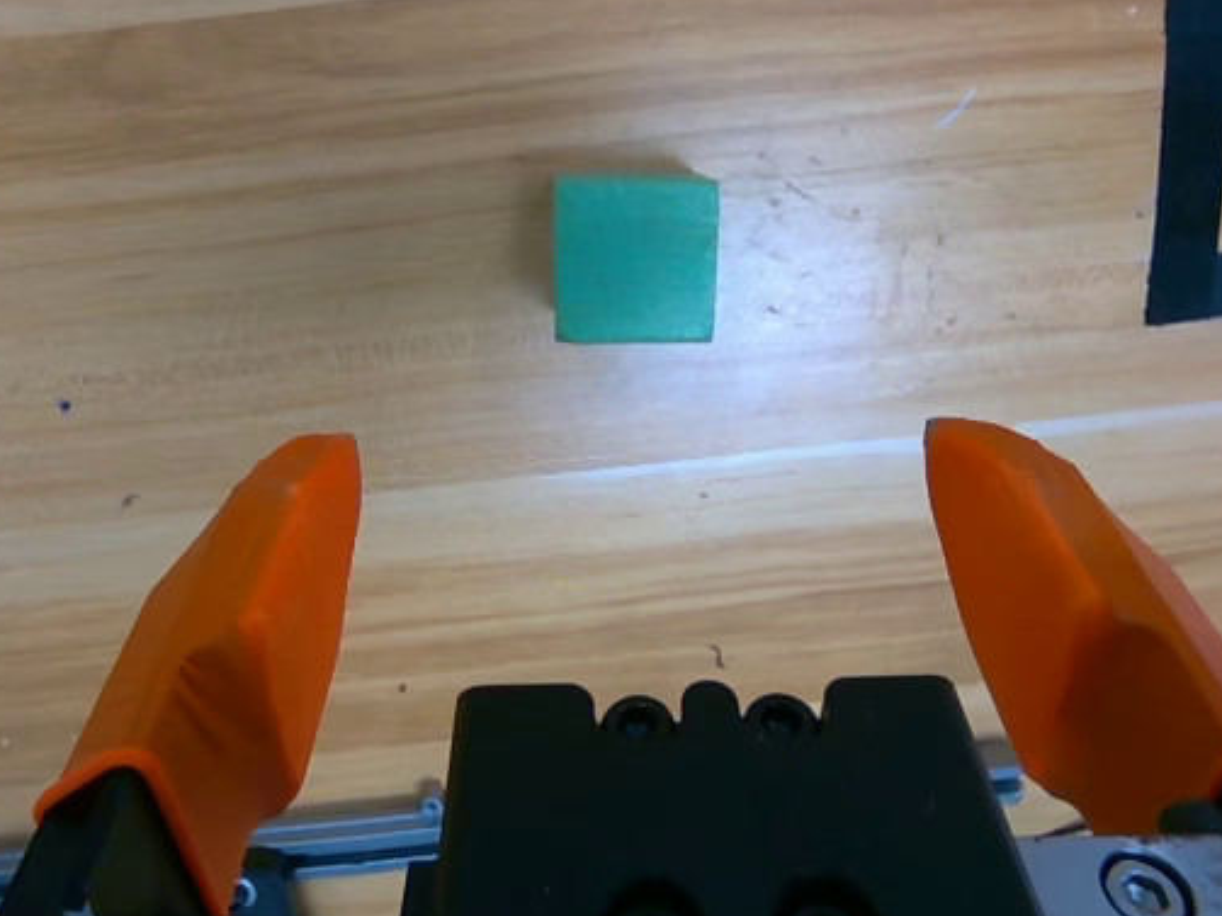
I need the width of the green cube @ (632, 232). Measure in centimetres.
3.9 centimetres
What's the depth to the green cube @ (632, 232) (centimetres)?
23.2 centimetres
